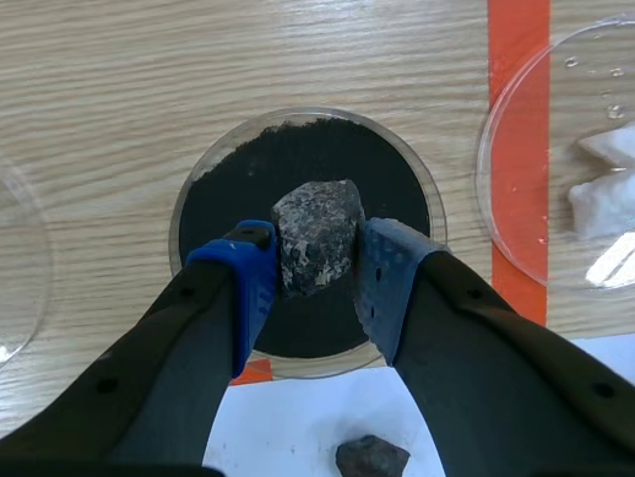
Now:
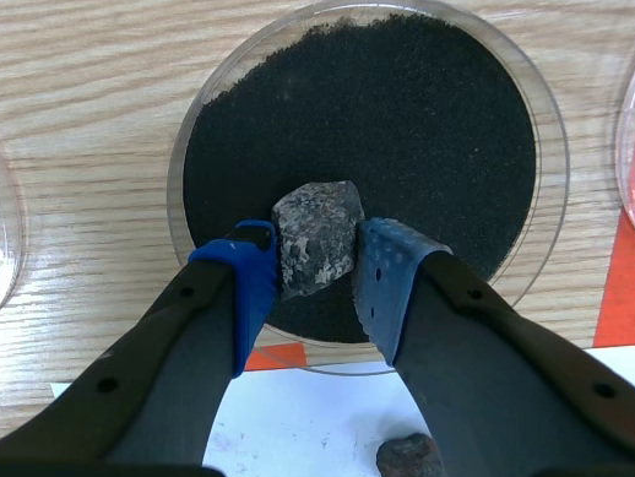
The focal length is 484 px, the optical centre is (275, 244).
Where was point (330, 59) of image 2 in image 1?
[275, 146]
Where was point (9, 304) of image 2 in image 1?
[36, 338]
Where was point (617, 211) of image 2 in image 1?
[489, 243]
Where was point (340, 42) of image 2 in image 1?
[285, 136]
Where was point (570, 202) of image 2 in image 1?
[455, 237]
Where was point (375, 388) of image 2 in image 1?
[333, 396]
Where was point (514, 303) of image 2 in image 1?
hidden
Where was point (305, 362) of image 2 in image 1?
[271, 377]
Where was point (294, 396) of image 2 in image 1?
[265, 406]
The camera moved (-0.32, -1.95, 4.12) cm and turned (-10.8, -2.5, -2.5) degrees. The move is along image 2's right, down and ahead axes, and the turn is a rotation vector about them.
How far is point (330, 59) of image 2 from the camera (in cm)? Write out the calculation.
In image 1: (275, 146)
Lens distortion: small
Without the rotation = (275, 146) rotated by (10.8, 2.5, 2.5) degrees = (303, 46)
Shift in x = 303 - 330 = -27 px
Pixels from centre = 303 - 275 = 28 px
Depth = (focal length * move right - pixels from centre * move ahead) / shift = (484 * (-0.32) - 28 * 4.12) / (-27) = (-154.88 - 115.36) / (-27) = -270.24 / (-27) = 10.0 cm
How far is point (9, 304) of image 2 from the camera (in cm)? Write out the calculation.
In image 1: (36, 338)
Lens distortion: small
Without the rotation = (36, 338) rotated by (10.8, 2.5, 2.5) degrees = (64, 235)
Shift in y = 235 - 304 = -69 px
Pixels from centre = 235 - 244 = -9 px
Depth = (focal length * move down - pixels from centre * move ahead) / shift = (484 * (-1.95) - (-9) * 4.12) / (-69) = (-943.8 - (-37.08)) / (-69) = -906.72 / (-69) = 13.1 cm
